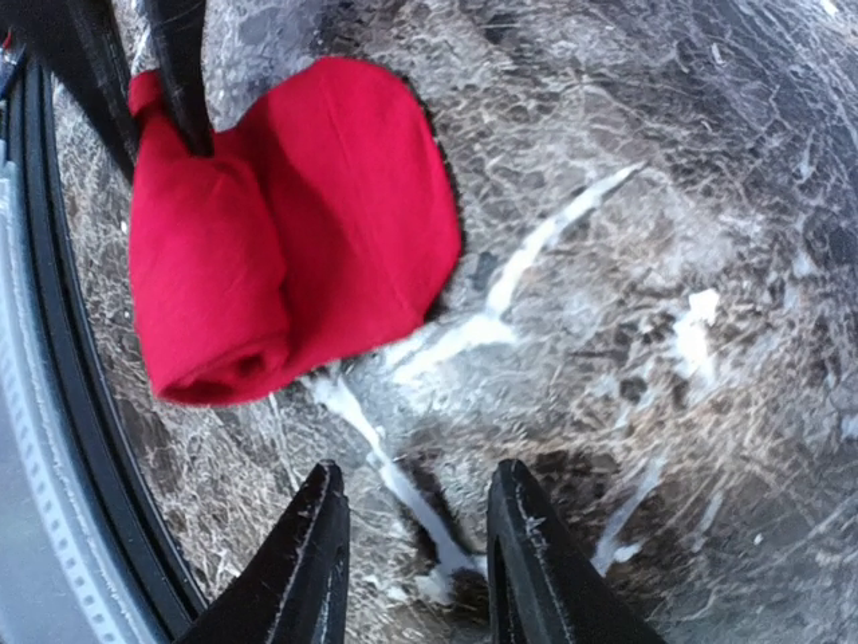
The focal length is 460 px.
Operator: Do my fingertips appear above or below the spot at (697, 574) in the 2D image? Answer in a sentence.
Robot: In the 2D image, the fingertips are above the spot at (697, 574).
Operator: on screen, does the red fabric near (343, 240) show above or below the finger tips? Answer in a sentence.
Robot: The red fabric near (343, 240) appears above the finger tips in the photo.
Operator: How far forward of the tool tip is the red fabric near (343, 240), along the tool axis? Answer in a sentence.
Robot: In the pointing direction, the distance still to close between the jaws and the red fabric near (343, 240) is 46 mm.
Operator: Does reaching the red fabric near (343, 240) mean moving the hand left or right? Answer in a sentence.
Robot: To center on the red fabric near (343, 240), the arm must translate left.
